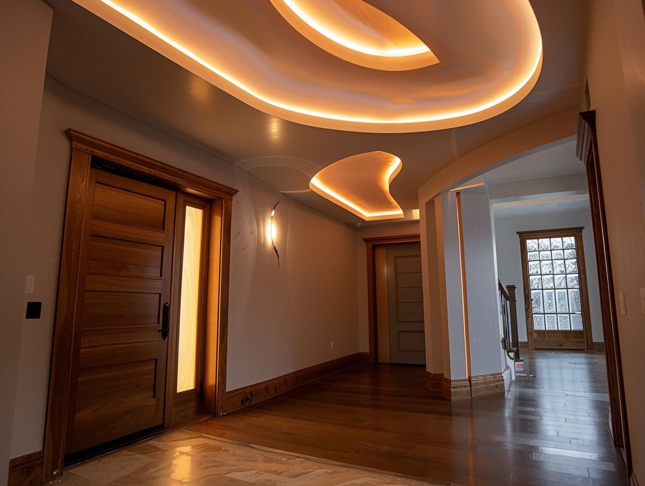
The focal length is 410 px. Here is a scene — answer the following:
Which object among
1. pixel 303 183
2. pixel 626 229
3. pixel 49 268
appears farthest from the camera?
pixel 303 183

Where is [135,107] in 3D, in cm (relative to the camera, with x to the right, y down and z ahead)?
(-140, -101, 307)

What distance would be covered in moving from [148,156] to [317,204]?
289cm

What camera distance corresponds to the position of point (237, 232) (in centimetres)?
438

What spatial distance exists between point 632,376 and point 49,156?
354 centimetres

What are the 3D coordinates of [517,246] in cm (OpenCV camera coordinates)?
(434, 8, 912)

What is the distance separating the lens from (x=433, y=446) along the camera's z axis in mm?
3061

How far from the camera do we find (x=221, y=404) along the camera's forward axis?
394 cm

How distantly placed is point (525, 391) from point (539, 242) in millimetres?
5031

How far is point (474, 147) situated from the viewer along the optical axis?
155 inches

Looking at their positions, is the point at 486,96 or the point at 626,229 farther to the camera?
the point at 486,96

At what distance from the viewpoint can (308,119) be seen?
340cm

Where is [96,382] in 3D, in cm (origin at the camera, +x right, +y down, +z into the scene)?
(-165, 102, 300)

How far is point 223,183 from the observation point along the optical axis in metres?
4.20

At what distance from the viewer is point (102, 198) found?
10.3 ft

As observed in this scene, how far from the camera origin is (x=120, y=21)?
2.21 meters

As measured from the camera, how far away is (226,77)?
9.70 ft

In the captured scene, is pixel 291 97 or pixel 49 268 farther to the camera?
pixel 291 97

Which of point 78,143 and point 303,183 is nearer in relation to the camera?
point 78,143

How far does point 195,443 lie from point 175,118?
254 cm

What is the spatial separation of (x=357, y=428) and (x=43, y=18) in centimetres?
354

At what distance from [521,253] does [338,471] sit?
25.7 ft

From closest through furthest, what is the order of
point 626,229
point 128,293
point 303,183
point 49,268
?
1. point 626,229
2. point 49,268
3. point 128,293
4. point 303,183
